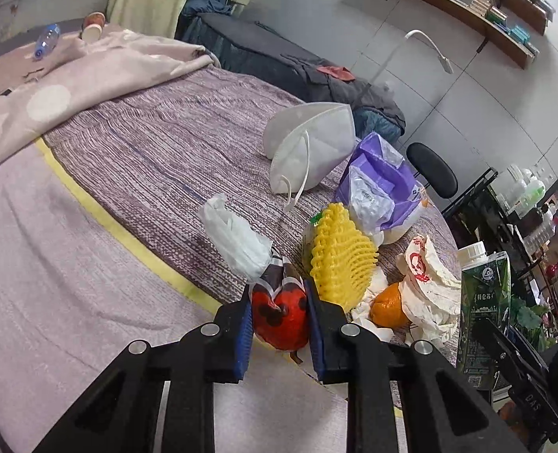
Point 117,54 or point 429,157, farther from camera? Point 429,157
What's the depth to point 201,105? In centimeters, please. 34.2 cm
What distance separates point 265,243 from the camera? In centimeters, please. 11.4 cm
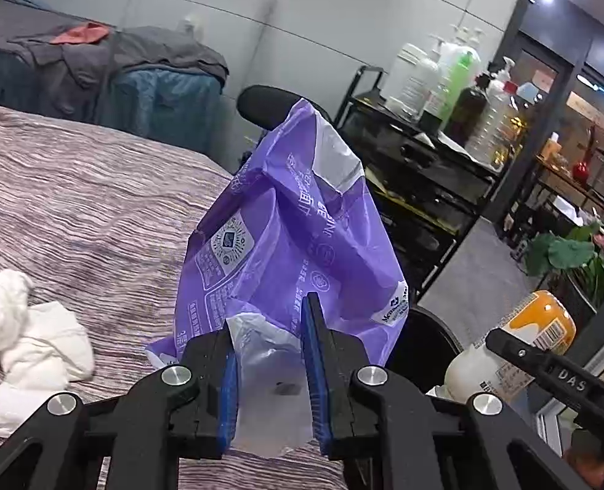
Point 378,9 or point 543,254, farther from camera? Point 543,254
What's the depth to point 472,404? In centimeters, please. 7.1 cm
What distance separates point 302,304 from the camera? In centimeters, please. 11.8 cm
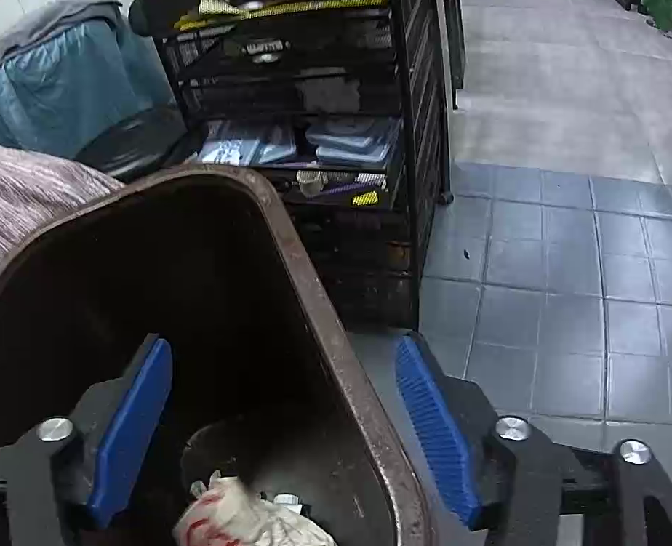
Point 629,4 or point 637,119, farther from camera? Point 629,4
What's the depth to point 247,190? In centimeters, please. 25.6 cm
What distance separates point 582,22 from the camera? In centimeters, please. 227.0 cm
